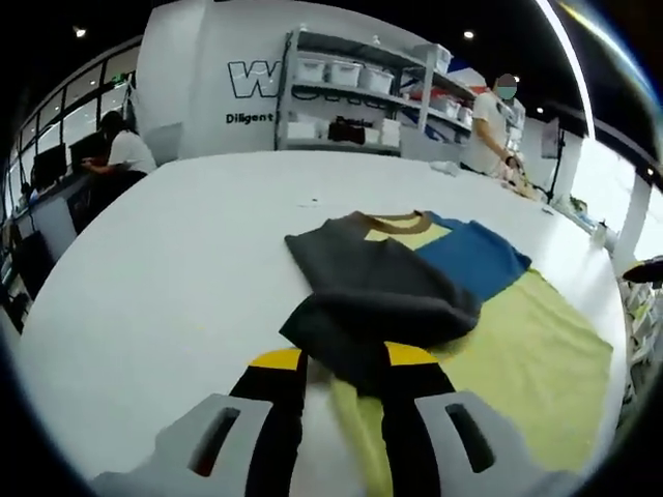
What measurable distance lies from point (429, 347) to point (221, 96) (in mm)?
2594

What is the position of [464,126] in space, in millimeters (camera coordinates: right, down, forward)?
(1697, -1615, 2220)

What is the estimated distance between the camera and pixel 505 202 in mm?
646

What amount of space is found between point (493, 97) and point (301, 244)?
1809mm

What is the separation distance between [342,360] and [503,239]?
0.333 metres

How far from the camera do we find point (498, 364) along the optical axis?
0.123 meters

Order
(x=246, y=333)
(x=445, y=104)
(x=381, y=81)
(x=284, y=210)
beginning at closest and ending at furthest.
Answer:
(x=246, y=333) → (x=284, y=210) → (x=381, y=81) → (x=445, y=104)

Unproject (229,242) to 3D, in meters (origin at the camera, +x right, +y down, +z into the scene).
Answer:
(-0.123, -0.007, 0.232)

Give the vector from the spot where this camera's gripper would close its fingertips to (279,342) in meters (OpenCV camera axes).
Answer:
(-0.037, 0.014, 0.014)

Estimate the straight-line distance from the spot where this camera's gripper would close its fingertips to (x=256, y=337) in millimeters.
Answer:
57

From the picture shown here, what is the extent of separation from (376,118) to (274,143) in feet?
4.483

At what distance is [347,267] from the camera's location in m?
0.207

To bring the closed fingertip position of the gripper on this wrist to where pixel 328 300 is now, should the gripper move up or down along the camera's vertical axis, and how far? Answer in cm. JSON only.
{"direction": "up", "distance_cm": 2.2}

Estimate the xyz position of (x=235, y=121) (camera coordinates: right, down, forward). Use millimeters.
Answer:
(-1080, -1363, 1894)

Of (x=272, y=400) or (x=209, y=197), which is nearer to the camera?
(x=272, y=400)

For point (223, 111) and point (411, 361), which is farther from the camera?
point (223, 111)

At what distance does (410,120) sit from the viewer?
2.617 metres

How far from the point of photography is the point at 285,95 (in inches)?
58.29

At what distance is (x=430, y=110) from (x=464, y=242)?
8.195 feet

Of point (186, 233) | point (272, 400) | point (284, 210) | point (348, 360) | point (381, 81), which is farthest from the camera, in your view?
point (381, 81)

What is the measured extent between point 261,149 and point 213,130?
60.2 centimetres

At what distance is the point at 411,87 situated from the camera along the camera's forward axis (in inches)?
90.17

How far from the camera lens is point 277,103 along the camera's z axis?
6.477 feet

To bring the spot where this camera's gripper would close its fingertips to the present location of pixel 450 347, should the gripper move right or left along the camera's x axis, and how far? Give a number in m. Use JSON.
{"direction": "right", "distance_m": 0.091}

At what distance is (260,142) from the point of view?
2.134m

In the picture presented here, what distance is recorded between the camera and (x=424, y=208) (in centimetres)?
39.8

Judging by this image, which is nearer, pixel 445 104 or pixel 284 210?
pixel 284 210
